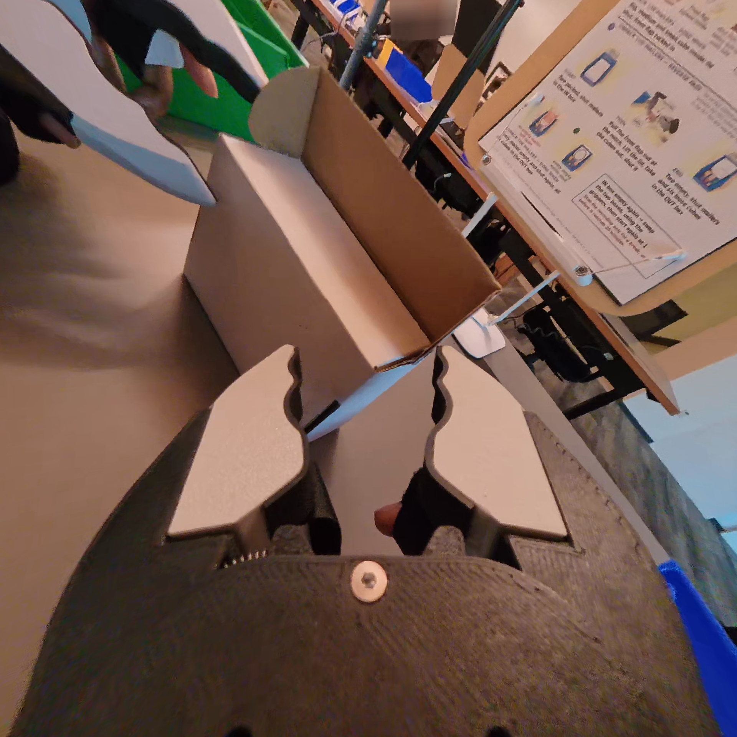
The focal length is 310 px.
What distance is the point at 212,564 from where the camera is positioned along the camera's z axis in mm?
55

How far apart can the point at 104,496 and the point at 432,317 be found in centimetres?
17.7

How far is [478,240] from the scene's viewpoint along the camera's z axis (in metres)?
1.97

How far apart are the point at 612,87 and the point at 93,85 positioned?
0.50m

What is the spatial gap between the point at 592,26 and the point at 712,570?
166.82 inches

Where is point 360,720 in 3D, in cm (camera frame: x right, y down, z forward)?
(-0.1, 4.2, 3.7)

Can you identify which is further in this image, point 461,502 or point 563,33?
point 563,33

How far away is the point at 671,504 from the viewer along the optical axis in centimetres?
303.9

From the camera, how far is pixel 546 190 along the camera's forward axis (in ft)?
1.27

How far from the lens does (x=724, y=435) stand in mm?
3290

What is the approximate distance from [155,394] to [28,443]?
0.170ft

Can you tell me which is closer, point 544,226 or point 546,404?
point 544,226

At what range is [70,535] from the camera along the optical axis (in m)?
0.13

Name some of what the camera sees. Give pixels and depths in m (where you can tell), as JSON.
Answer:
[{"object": "green bin", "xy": [223, 91]}, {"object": "white stand", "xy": [478, 335], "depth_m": 0.493}, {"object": "box", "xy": [279, 255], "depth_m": 0.154}]

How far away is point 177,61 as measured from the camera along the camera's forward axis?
0.566ft

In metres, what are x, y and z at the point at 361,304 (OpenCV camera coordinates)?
(-0.003, -0.031, 0.152)

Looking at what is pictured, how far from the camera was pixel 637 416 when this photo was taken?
3.77 m

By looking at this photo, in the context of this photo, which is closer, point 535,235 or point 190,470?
point 190,470
